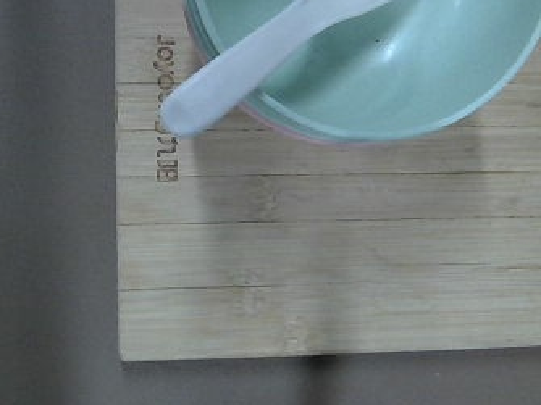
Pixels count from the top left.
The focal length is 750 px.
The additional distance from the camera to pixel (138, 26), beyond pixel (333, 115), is 6.1 centimeters.
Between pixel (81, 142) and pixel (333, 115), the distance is 13.4 centimeters.
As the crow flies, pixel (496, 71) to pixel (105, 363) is 22.1 centimeters.
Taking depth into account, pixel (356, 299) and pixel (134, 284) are 10.6 centimeters apart.
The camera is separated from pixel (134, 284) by 35.2 centimeters.
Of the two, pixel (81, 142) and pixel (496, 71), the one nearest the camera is pixel (496, 71).
